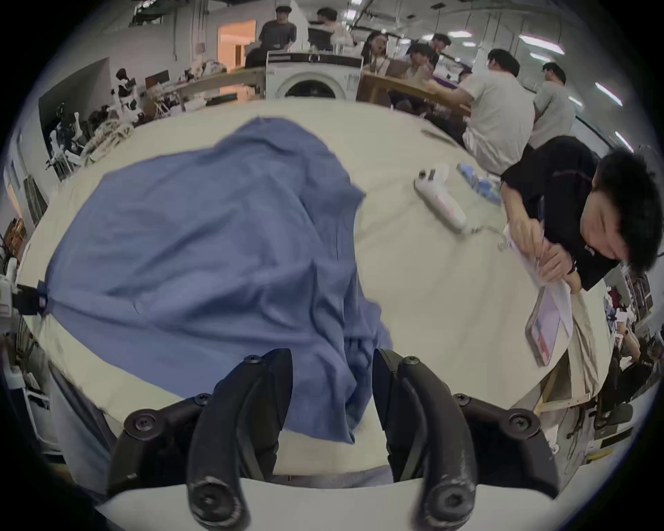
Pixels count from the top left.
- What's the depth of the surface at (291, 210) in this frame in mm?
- 220 millimeters
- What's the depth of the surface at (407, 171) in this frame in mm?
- 333 millimeters
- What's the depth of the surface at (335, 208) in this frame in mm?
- 226 millimeters
